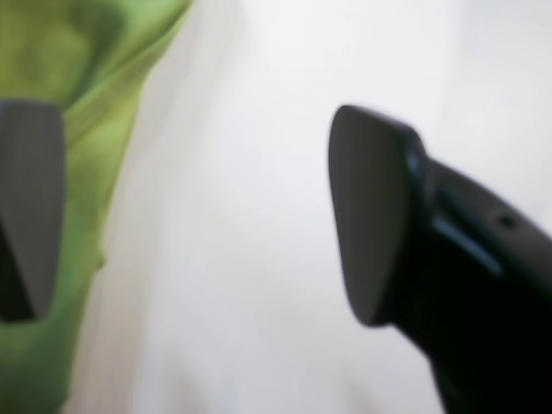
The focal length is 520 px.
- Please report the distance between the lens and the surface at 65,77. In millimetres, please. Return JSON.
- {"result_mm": 198}
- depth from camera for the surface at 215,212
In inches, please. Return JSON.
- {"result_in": 9.0}
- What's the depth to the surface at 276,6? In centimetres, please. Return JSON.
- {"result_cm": 24.7}
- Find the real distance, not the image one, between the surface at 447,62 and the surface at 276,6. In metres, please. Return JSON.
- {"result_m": 0.103}
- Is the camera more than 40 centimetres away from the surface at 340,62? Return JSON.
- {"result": false}
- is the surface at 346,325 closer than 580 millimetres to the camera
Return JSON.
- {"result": true}
